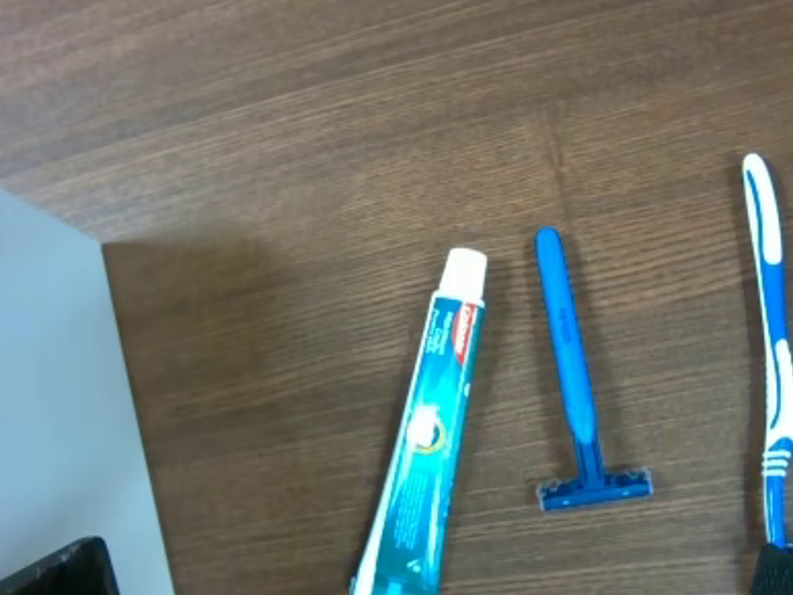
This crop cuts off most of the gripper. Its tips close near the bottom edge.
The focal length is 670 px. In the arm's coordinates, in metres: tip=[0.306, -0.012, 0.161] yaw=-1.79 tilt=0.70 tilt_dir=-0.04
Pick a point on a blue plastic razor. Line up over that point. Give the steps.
Blue plastic razor: at (600, 487)
Where the gripper would land: (516, 532)
Error right in the picture: about 0.032 m
Error up in the picture: about 0.016 m
Picture right, in the arm's axes = (cos(yaw), sin(yaw)) = (cos(-1.79), sin(-1.79)) = (-0.217, -0.976)
Picture up, in the arm's axes = (-sin(yaw), cos(yaw)) = (0.976, -0.217)
Move = error right * picture right + error up * picture up = 0.032 * (-0.217, -0.976) + 0.016 * (0.976, -0.217) = (0.009, -0.035) m
Goal = tip + move = (0.306, -0.012) + (0.009, -0.035) = (0.315, -0.047) m
Length of the move = sqrt(0.009^2 + (-0.035)^2) = 0.036 m
Lined up before the move (within 0.02 m)? 0.036 >= 0.02, so no
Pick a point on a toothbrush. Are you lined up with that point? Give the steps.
Toothbrush: at (759, 191)
Where the gripper would land: (516, 532)
Error right in the picture: about 0.100 m
Error up in the picture: about 0.133 m
Picture right, in the arm's axes = (cos(yaw), sin(yaw)) = (cos(-1.79), sin(-1.79)) = (-0.217, -0.976)
Picture up, in the arm's axes = (-sin(yaw), cos(yaw)) = (0.976, -0.217)
Move = error right * picture right + error up * picture up = 0.100 * (-0.217, -0.976) + 0.133 * (0.976, -0.217) = (0.108, -0.126) m
Goal = tip + move = (0.306, -0.012) + (0.108, -0.126) = (0.414, -0.138) m
Length of the move = sqrt(0.108^2 + (-0.126)^2) = 0.166 m
Lined up (within 0.02 m)? 0.166 >= 0.02, so no
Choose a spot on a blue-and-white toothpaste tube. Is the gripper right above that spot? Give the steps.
Blue-and-white toothpaste tube: at (395, 581)
Where the gripper would land: (516, 532)
Error right in the picture: about -0.046 m
Error up in the picture: about -0.018 m
Picture right, in the arm's axes = (cos(yaw), sin(yaw)) = (cos(-1.79), sin(-1.79)) = (-0.217, -0.976)
Picture up, in the arm's axes = (-sin(yaw), cos(yaw)) = (0.976, -0.217)
Move = error right * picture right + error up * picture up = -0.046 * (-0.217, -0.976) + (-0.018) * (0.976, -0.217) = (-0.008, 0.049) m
Goal = tip + move = (0.306, -0.012) + (-0.008, 0.049) = (0.298, 0.037) m
Length of the move = sqrt((-0.008)^2 + 0.049^2) = 0.050 m
Lined up (within 0.02 m)? 0.050 >= 0.02, so no
